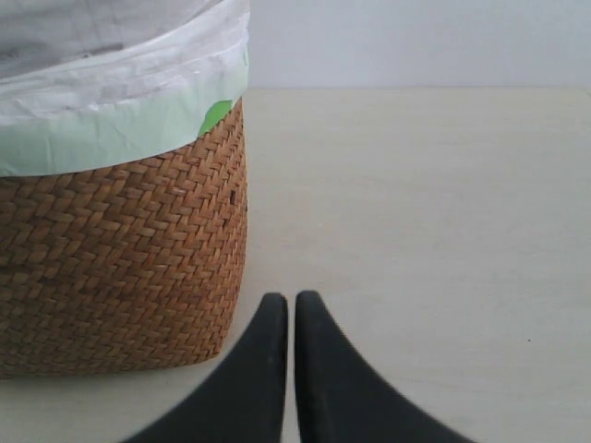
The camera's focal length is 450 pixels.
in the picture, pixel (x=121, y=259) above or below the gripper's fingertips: above
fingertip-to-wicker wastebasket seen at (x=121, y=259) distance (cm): 14
